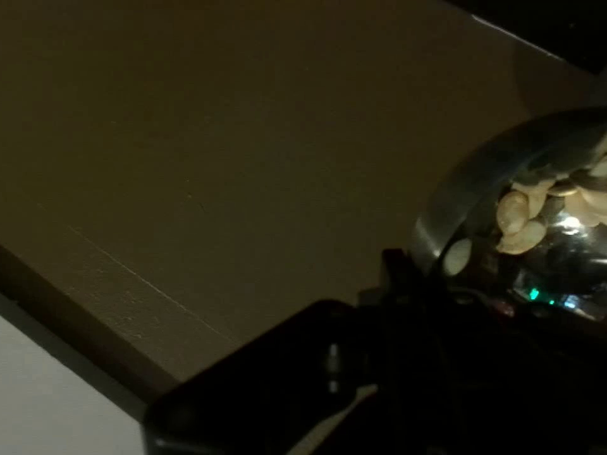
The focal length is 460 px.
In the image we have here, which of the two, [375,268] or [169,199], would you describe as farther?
[169,199]

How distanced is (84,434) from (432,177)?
16.55 inches

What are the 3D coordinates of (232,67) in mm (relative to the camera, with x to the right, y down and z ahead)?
(-82, -186, 543)

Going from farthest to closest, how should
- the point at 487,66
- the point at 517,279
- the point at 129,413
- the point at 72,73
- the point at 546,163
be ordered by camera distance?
the point at 72,73 → the point at 487,66 → the point at 129,413 → the point at 517,279 → the point at 546,163

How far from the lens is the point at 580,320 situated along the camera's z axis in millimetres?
115

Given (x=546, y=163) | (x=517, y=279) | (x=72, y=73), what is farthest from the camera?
(x=72, y=73)

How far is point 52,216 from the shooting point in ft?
1.772

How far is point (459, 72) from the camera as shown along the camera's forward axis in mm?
498

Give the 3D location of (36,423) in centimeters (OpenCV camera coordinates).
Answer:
(-25.7, 19.0, 45.6)

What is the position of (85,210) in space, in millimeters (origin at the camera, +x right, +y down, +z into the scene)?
(-248, -20, 535)

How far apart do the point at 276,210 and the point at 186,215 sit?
101mm

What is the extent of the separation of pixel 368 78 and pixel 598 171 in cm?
39.5

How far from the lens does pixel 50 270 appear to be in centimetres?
52.8

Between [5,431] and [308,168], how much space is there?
0.397 m

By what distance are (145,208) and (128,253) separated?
0.053m

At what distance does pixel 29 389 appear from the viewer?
1.522 feet

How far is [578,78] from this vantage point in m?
0.478

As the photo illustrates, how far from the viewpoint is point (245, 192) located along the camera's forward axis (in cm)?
50.8

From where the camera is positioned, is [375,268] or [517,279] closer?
[517,279]

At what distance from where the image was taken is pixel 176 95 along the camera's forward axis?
21.49 inches

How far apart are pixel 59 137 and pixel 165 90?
0.138 metres

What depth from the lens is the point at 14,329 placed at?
47.8cm
